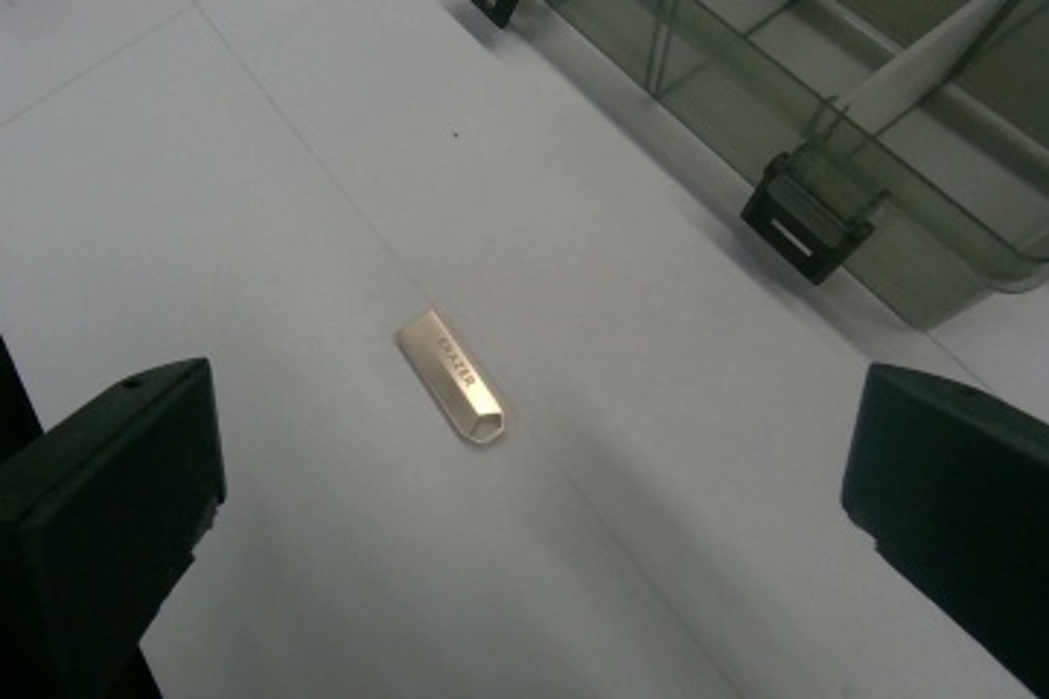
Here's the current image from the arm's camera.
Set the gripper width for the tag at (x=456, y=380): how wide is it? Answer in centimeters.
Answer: 1.3 centimeters
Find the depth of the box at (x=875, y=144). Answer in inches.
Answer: 5.0 inches
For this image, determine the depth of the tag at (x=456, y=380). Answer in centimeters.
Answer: 16.5 centimeters
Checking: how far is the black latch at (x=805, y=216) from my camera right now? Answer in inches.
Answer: 5.7 inches
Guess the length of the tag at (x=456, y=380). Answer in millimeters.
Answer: 39 millimeters
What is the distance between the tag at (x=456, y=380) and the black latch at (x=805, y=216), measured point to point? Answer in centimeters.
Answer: 9.2 centimeters
